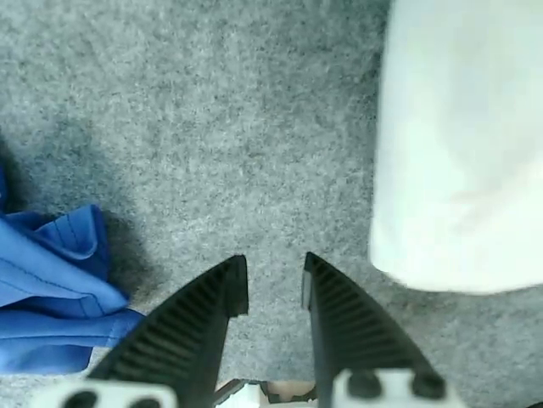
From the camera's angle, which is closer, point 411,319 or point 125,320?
point 125,320

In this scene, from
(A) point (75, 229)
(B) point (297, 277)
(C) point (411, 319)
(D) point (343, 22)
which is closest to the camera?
(D) point (343, 22)

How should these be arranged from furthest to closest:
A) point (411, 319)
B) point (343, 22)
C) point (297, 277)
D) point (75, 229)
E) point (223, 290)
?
point (411, 319) > point (297, 277) > point (75, 229) > point (343, 22) > point (223, 290)

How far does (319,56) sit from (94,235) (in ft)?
0.381

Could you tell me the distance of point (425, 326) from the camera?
0.232 m

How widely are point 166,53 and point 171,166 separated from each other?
0.154 feet

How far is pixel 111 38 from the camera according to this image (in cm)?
14.1

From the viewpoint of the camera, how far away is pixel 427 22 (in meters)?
0.133

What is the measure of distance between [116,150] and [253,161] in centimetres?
5.8

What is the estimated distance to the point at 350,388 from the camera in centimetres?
7.3

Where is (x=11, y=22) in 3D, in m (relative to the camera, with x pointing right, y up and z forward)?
(-0.093, 0.065, 0.136)

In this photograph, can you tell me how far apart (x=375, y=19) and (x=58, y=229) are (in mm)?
149

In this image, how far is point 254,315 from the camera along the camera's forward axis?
0.715ft

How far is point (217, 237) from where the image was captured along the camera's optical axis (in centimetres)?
19.0

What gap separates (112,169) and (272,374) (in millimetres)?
158

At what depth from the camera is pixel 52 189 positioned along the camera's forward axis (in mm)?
172

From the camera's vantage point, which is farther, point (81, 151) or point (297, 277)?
point (297, 277)

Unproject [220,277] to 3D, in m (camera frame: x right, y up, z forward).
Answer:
(-0.015, -0.022, 0.118)

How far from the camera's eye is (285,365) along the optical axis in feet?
0.784

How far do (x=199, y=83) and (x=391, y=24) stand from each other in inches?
2.94

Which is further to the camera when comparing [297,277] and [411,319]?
[411,319]

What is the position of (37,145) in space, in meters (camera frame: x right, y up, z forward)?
(-0.097, 0.025, 0.161)

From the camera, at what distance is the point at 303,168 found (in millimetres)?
172
